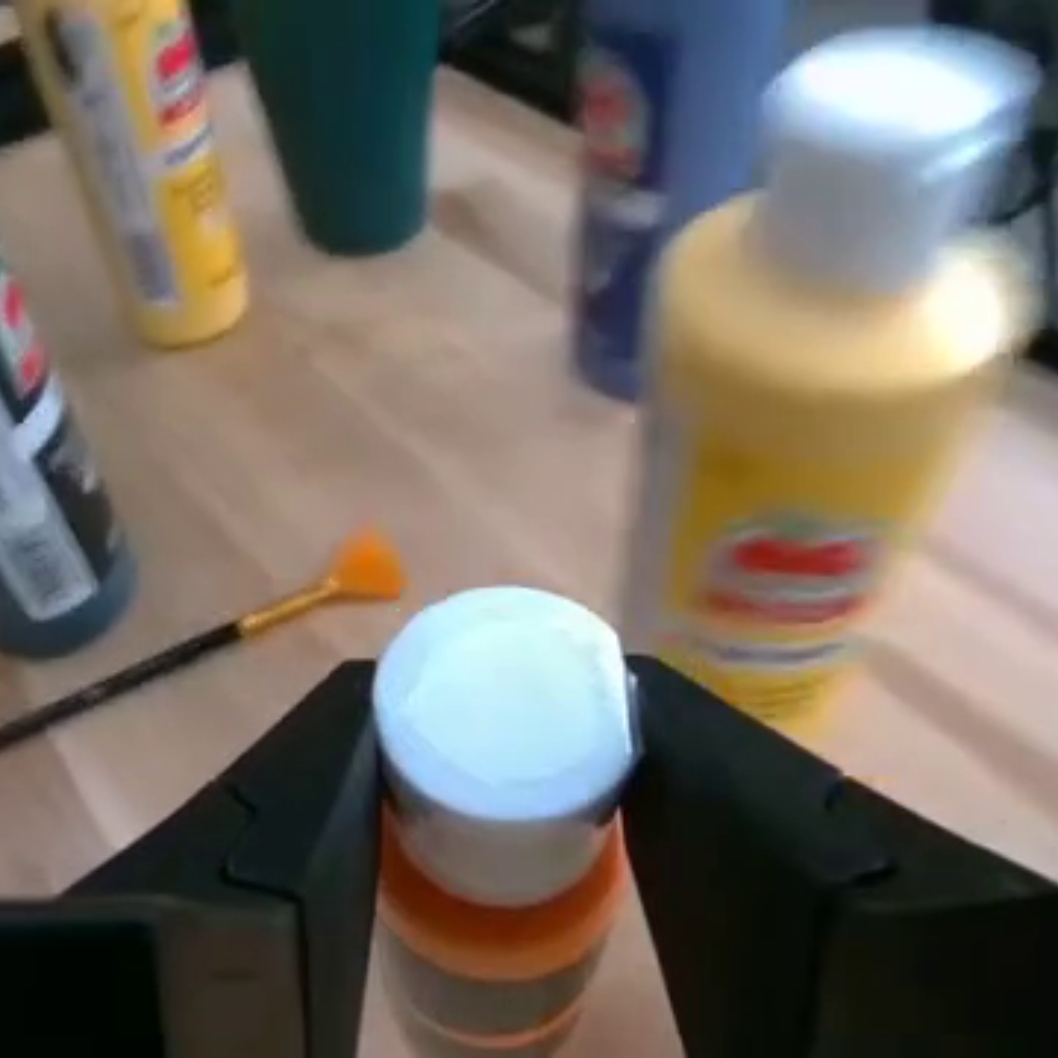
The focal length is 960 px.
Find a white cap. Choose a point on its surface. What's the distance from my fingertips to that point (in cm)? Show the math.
Where the fingertips would meet: at (511, 691), depth ≈ 10.9 cm
White cap: at (501, 677), depth ≈ 9.7 cm
Ahead = object depth - fingertip depth = 9.7 - 10.9 = -1.2 cm
Right of the fingertips ≈ -0.2 cm
Down from the fingertips ≈ -0.3 cm
Distance = sqrt(ahead^2 + right^2 + down^2) = sqrt((-1.2)^2 + (-0.2)^2 + (-0.3)^2) = 1.3 cm
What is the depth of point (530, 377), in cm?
33.4
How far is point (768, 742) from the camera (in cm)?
8.2
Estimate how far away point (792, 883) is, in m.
0.06
